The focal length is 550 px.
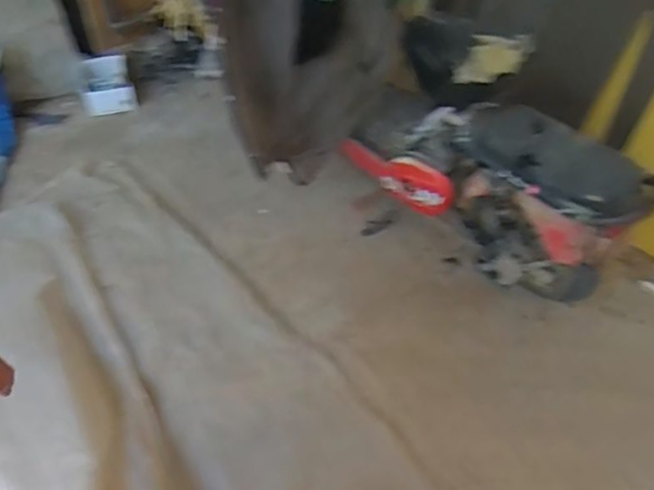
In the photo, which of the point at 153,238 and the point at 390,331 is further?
the point at 153,238

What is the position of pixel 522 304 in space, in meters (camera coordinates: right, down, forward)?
(0.555, 0.171, 1.624)

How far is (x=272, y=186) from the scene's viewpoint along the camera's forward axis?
6.527ft

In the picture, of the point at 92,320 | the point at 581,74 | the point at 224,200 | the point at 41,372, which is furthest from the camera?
the point at 581,74

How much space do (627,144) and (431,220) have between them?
0.661 metres

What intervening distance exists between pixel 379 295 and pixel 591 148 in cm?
67.6

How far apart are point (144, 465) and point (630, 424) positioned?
45.30 inches

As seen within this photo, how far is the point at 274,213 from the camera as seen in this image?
190.7cm

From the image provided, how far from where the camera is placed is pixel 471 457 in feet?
4.230

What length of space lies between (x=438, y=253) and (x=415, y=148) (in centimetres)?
34.4

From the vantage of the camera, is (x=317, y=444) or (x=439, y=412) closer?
(x=317, y=444)

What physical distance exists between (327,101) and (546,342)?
966mm

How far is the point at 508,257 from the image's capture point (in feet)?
4.841

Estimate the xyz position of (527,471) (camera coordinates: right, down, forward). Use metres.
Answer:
(0.450, 0.511, 1.285)

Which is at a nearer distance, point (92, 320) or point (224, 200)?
point (92, 320)

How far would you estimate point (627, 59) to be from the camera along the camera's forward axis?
1.697m

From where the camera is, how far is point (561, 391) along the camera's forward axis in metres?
1.475

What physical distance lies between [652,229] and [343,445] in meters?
1.297

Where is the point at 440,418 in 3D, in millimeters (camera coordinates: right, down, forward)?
(275, 423, 1375)

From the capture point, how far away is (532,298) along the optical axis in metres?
1.627

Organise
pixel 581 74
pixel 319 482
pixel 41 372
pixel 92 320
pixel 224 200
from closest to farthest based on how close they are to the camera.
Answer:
pixel 319 482 < pixel 41 372 < pixel 92 320 < pixel 224 200 < pixel 581 74

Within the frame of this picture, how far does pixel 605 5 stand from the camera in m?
2.038

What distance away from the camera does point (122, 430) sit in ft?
3.994
